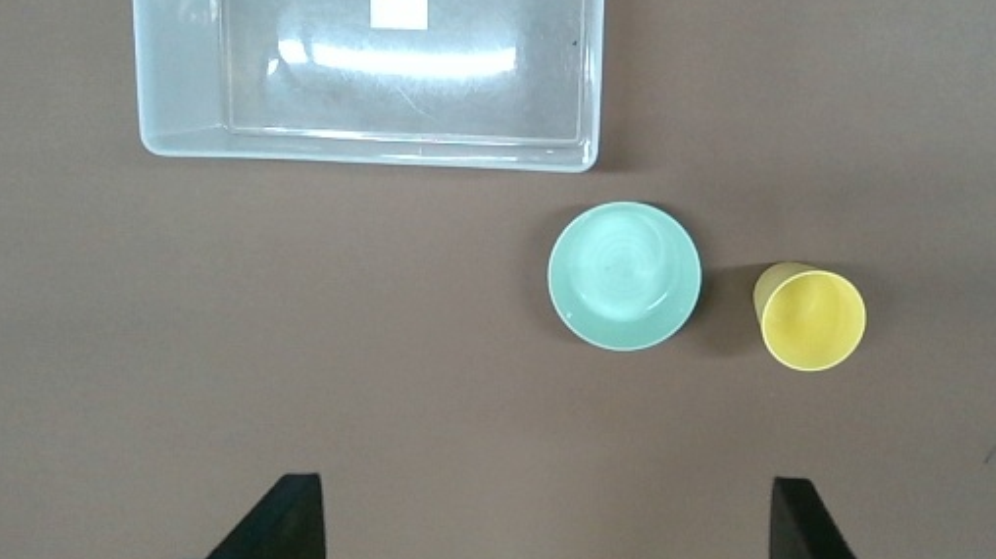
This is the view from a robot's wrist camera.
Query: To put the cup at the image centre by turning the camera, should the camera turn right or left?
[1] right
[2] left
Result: 1
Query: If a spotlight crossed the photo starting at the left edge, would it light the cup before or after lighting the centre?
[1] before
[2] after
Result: 2
